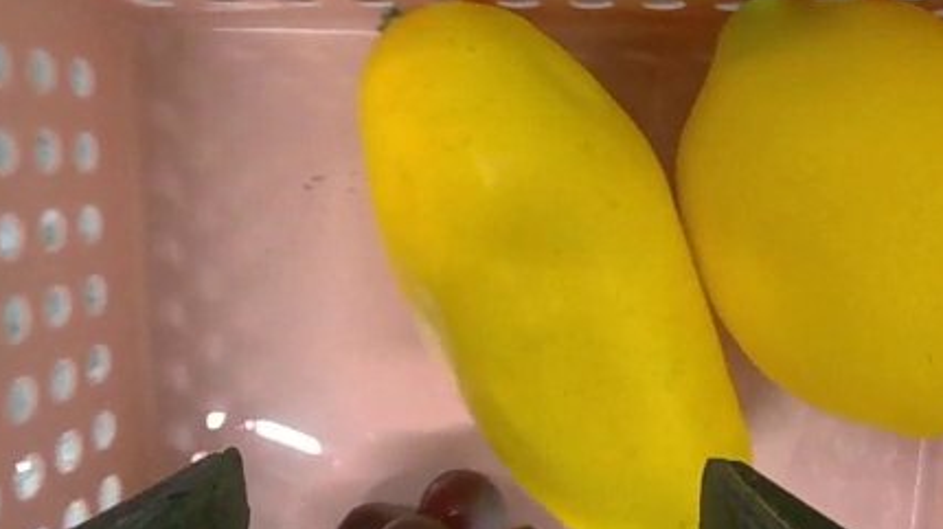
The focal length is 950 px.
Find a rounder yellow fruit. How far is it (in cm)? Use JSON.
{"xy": [865, 185], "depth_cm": 16.4}
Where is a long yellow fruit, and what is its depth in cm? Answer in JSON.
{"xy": [523, 198], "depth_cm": 16.7}
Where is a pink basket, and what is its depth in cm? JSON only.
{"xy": [108, 12], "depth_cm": 19.0}
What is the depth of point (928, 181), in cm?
16.3
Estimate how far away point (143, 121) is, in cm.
21.1
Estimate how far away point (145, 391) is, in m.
0.221
